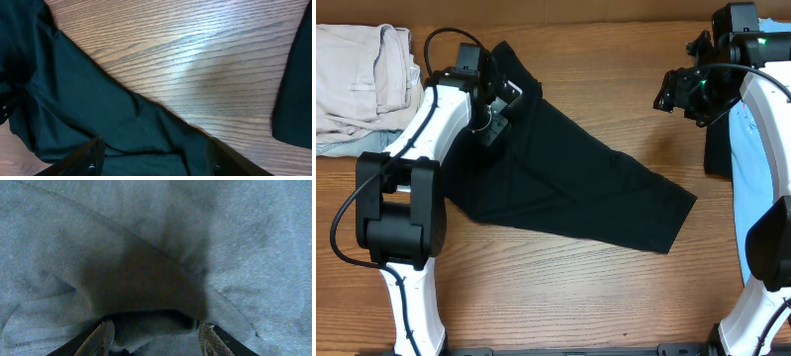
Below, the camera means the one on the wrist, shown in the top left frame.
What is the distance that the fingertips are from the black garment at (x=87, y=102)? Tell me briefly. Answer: Measured from the fingertips, the black garment at (x=87, y=102) is 25.7 cm away.
